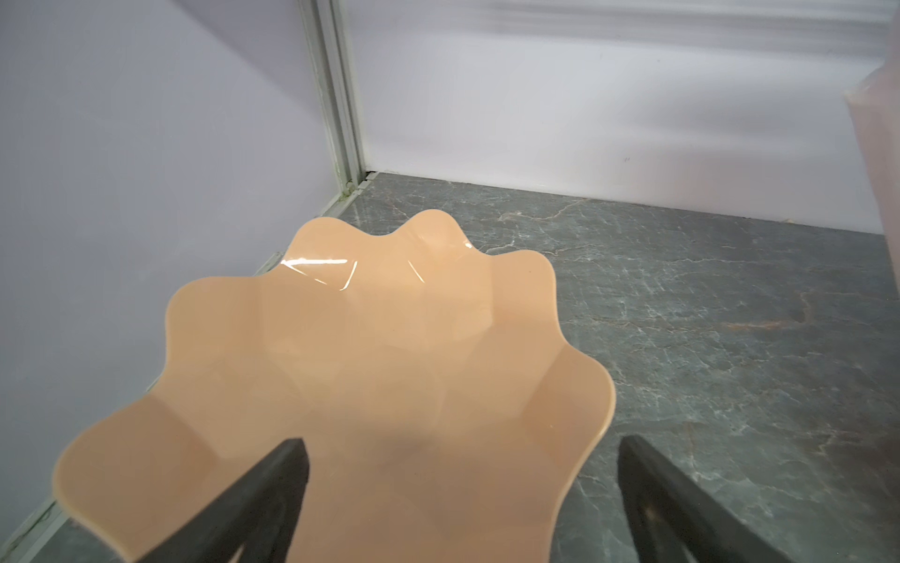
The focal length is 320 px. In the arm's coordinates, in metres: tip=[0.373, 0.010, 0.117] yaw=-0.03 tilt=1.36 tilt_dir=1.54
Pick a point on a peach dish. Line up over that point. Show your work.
Peach dish: at (390, 341)
Where the gripper would land: (448, 553)
Offset right in the picture ~ -0.047 m
Offset up in the picture ~ 0.120 m
Picture right, in the arm's axes = (cos(yaw), sin(yaw)) = (cos(-0.03), sin(-0.03)) = (1.000, -0.030)
Picture up, in the arm's axes = (-sin(yaw), cos(yaw)) = (0.030, 1.000)
Move = offset right * picture right + offset up * picture up = -0.047 * (1.000, -0.030) + 0.120 * (0.030, 1.000) = (-0.043, 0.121) m
Goal = tip + move = (0.373, 0.010) + (-0.043, 0.121) = (0.330, 0.131) m
Length of the move = sqrt((-0.043)**2 + 0.121**2) = 0.128 m
Lined up to begin with (within 0.02 m)? 0.128 >= 0.02, so no
